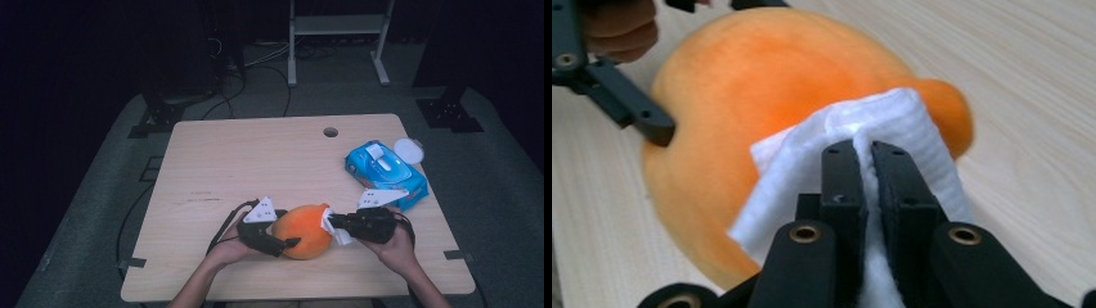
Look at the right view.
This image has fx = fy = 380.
1. How far does the spot at pixel (793, 175) lie from the point of view of this shot?
10.8 centimetres
2. Kindly provide the distance between the spot at pixel (899, 198) and the spot at pixel (573, 280).
20.9 centimetres
3. Looking at this photo, what's the depth of the spot at pixel (751, 74)?
14.0 centimetres
4. Tell me the distance between the camera and the spot at pixel (573, 280).
20.8 centimetres
5. How far away from the viewer does the spot at pixel (859, 111) sit?
11.9 centimetres
